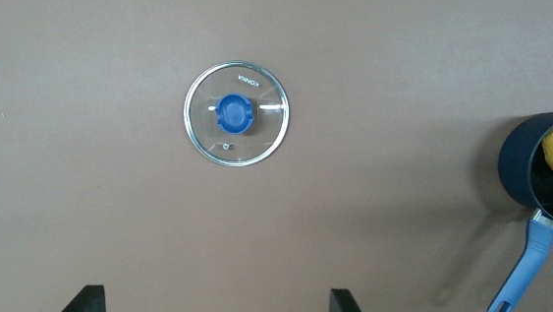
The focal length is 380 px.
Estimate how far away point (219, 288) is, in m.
0.68
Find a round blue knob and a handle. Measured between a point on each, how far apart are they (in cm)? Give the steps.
Round blue knob: at (235, 115), depth ≈ 57.9 cm
Handle: at (531, 260), depth ≈ 54.7 cm
Offset in the image plane ≈ 48.1 cm
Depth offset = 57.9 - 54.7 = 3.2 cm
Distance = √(offset in the image plane² + depth offset²) = √(48.1² + 3.2²) = 48.2 cm
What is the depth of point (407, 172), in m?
0.63
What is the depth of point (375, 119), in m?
0.62
